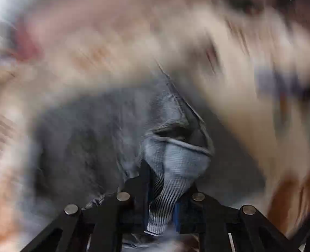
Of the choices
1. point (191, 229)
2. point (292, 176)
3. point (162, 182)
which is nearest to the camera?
point (191, 229)

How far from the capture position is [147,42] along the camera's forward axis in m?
0.29

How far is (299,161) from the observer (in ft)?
0.40

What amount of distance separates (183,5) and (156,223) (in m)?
0.56

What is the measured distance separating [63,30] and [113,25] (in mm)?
248

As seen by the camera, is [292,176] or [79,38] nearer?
[292,176]

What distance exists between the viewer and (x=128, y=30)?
14.00 inches

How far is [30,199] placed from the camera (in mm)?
142

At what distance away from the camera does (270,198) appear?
114mm

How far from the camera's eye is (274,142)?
0.459 feet

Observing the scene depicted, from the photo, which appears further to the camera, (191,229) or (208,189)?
(208,189)

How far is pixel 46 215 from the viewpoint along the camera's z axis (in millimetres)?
133

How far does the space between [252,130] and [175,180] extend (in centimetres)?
11.2

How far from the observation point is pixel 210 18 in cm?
31.9

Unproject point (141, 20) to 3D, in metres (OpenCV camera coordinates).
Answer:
(-0.039, -0.288, 0.389)

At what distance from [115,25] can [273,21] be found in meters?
0.45

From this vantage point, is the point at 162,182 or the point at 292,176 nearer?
the point at 162,182

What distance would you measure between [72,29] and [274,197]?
706 mm

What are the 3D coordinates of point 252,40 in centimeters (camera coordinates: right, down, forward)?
(18.7, -16.2, 24.9)

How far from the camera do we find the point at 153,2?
0.51m

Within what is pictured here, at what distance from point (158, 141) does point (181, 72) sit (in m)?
0.15

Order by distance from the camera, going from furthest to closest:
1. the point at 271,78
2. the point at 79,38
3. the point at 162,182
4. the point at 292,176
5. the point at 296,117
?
the point at 79,38 > the point at 271,78 > the point at 296,117 > the point at 292,176 > the point at 162,182

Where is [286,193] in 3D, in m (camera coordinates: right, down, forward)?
(0.124, 0.065, 0.111)
